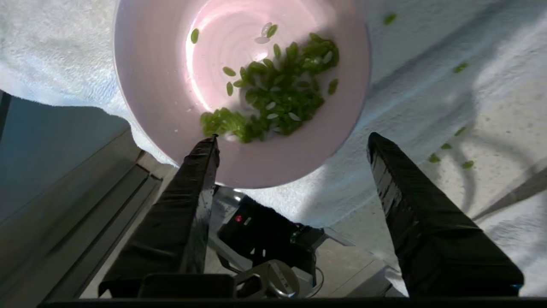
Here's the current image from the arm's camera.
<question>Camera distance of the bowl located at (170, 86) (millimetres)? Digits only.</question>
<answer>161</answer>
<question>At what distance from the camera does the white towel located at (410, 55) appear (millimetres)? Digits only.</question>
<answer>159</answer>
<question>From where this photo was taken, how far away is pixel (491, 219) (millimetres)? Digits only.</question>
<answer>210</answer>
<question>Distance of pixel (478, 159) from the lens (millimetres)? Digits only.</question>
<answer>193</answer>
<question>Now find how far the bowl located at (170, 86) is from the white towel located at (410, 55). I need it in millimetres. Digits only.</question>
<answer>141</answer>
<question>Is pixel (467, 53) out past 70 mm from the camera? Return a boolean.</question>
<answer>True</answer>
